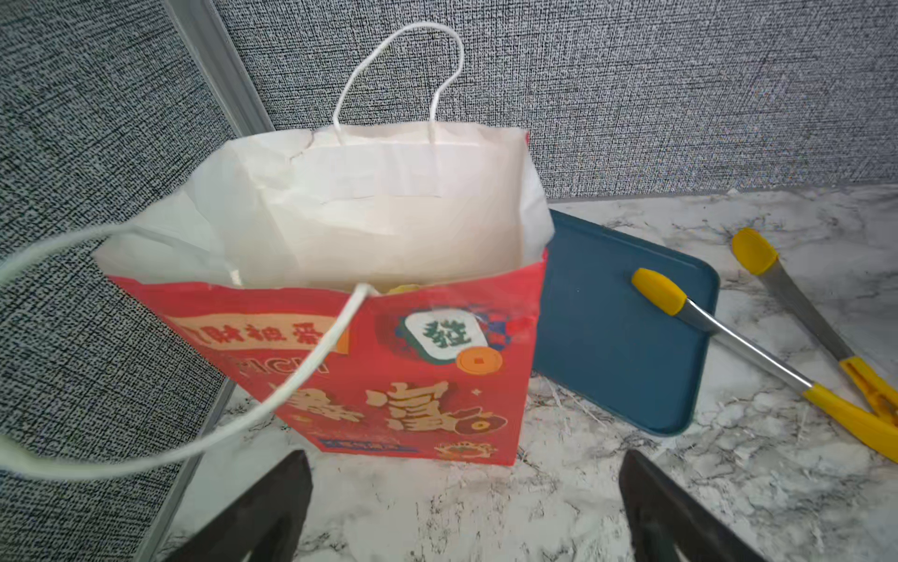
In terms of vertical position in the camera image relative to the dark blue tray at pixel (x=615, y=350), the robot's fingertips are further down.
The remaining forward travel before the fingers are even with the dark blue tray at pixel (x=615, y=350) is 24 centimetres.
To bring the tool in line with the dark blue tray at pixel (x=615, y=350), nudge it right.
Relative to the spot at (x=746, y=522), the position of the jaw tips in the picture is higher.
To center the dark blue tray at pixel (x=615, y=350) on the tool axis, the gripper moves 19 centimetres to the right and 15 centimetres down.
